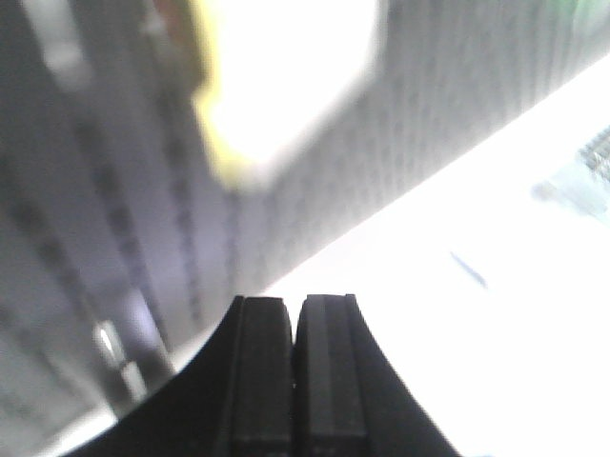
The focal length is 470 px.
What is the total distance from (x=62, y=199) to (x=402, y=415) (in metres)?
0.086

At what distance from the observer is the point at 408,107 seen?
193 millimetres

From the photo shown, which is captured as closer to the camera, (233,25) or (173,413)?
(173,413)

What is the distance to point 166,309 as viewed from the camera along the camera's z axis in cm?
18.3

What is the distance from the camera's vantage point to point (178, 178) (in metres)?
0.130

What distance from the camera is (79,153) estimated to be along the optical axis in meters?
0.103

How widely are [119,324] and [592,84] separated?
402mm

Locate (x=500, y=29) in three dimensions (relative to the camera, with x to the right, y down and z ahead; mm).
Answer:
(85, -74, 196)

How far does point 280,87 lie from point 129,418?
90mm

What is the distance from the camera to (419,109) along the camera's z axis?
20.2 centimetres

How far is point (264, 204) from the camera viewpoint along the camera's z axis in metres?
0.173

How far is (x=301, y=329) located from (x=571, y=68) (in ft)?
1.048

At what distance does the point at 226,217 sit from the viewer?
0.531 feet

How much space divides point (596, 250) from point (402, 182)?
1.337 metres

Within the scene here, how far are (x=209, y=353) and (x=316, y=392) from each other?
21mm

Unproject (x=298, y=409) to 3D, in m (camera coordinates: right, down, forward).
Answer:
(0.001, 0.033, 0.077)

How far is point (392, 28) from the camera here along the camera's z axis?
0.473 feet

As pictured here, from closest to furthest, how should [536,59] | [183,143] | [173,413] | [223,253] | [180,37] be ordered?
[173,413]
[180,37]
[183,143]
[223,253]
[536,59]

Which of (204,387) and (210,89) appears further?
(210,89)

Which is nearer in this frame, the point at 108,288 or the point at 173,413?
the point at 173,413

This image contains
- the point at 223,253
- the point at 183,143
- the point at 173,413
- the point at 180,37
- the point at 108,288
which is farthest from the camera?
the point at 223,253

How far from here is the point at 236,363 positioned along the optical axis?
0.083 m

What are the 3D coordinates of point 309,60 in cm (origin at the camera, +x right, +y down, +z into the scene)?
(0.4, -4.0, 12.8)
